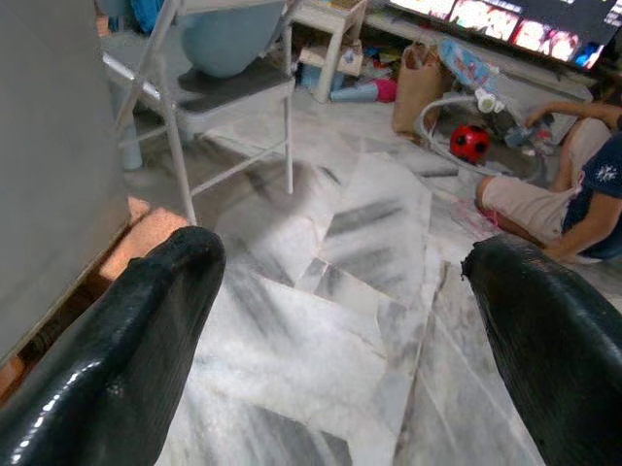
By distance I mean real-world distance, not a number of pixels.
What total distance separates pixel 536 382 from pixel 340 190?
52.75 inches

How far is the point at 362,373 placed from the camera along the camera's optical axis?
3.042 feet

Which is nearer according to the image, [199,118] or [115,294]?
[115,294]

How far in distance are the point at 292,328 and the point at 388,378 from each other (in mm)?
257

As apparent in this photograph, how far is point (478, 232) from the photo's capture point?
1398mm

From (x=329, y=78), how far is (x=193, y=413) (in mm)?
1490

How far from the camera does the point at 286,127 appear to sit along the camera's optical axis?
1194 mm

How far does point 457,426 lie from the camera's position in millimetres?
884

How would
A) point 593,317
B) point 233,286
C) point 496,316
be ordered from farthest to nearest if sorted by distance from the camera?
point 233,286
point 496,316
point 593,317

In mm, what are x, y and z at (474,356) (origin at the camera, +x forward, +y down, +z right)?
(1022, 337, 428)

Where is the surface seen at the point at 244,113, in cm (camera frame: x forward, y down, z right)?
(94.4, -27.3, -15.7)

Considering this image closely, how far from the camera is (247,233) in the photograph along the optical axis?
116.5 centimetres

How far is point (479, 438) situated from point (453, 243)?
62.2cm

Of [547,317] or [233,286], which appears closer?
[547,317]

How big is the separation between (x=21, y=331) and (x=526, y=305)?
0.701m

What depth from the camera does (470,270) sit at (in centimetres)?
10.4

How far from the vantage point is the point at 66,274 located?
2.128 feet

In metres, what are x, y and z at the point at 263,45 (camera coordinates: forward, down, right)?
(0.981, -0.453, -0.115)

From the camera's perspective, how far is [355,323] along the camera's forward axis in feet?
3.343

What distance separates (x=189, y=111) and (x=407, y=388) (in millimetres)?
793

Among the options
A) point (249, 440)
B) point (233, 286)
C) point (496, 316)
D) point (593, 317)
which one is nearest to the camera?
point (593, 317)

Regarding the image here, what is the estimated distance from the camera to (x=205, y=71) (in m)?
0.915
